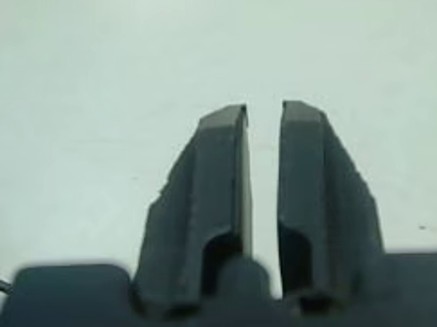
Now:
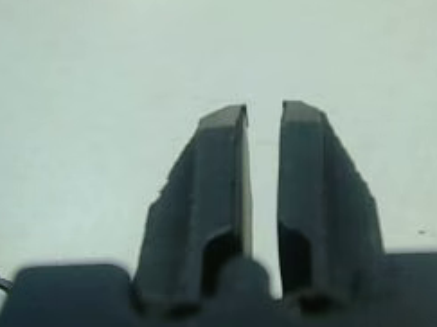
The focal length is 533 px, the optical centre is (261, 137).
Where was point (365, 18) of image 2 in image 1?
[364, 20]
